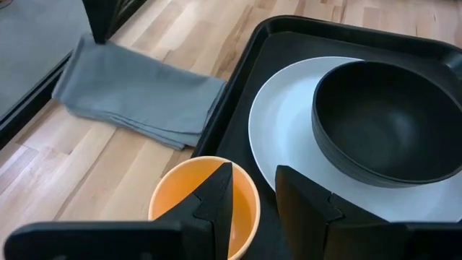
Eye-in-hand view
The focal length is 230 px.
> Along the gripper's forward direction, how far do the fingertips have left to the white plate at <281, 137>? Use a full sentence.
Ignoring sideways offset, the white plate at <281, 137> is ahead of the fingertips along the gripper's axis by 19.1 centimetres.
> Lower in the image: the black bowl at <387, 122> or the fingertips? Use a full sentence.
The fingertips are lower in the image.
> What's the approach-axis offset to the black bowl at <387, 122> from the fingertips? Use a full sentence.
The remaining forward travel before the fingers are even with the black bowl at <387, 122> is 18.3 centimetres.
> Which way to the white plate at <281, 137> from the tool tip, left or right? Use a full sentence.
Relative to my fingers, the white plate at <281, 137> is on my right.
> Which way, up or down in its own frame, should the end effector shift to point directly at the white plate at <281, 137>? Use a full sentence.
To aim directly at the white plate at <281, 137>, the end effector must shift, in its own frame, down.
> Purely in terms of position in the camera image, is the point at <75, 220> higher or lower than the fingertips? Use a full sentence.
In the camera image, the point at <75, 220> appears lower than the fingertips.
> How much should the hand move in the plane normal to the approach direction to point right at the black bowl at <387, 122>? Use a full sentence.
Aligning the claw with the black bowl at <387, 122> in the tool frame takes 18.4 centimetres right and 3.3 centimetres down.
